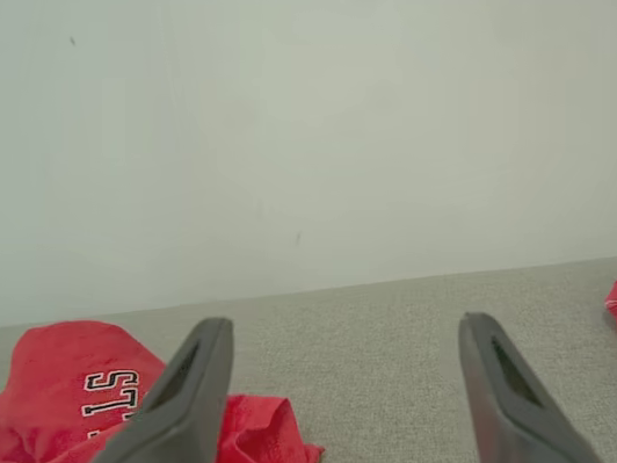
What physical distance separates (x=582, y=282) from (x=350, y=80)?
316 mm

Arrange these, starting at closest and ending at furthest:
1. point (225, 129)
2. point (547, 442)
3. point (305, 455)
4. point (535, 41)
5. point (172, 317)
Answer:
point (547, 442)
point (305, 455)
point (172, 317)
point (535, 41)
point (225, 129)

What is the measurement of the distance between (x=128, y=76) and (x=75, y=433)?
0.480 metres

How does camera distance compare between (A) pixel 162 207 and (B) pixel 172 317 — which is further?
(A) pixel 162 207

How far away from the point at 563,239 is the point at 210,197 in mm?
398

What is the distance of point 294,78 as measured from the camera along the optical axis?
0.612 meters

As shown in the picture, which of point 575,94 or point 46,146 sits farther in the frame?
point 46,146

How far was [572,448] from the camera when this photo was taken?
0.071 metres

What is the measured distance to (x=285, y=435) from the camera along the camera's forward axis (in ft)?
0.838

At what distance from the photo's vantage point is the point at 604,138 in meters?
0.569

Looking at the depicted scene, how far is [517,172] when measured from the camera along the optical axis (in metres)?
0.595

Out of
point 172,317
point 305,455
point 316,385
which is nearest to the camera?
point 305,455

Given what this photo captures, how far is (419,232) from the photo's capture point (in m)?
0.633

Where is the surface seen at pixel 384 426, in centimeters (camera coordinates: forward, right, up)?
(28.8, 4.0, -10.3)

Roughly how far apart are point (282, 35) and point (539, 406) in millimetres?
569

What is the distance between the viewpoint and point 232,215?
66.9 centimetres

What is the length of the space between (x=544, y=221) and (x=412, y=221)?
0.144 m

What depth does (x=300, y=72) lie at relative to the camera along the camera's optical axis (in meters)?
0.610

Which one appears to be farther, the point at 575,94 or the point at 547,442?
the point at 575,94

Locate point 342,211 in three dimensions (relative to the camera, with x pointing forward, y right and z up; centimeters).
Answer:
(64.3, 3.9, 2.2)

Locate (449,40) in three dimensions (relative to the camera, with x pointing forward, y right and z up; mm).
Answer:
(574, 139, 186)

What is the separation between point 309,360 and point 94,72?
0.439 m

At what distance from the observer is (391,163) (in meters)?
0.618
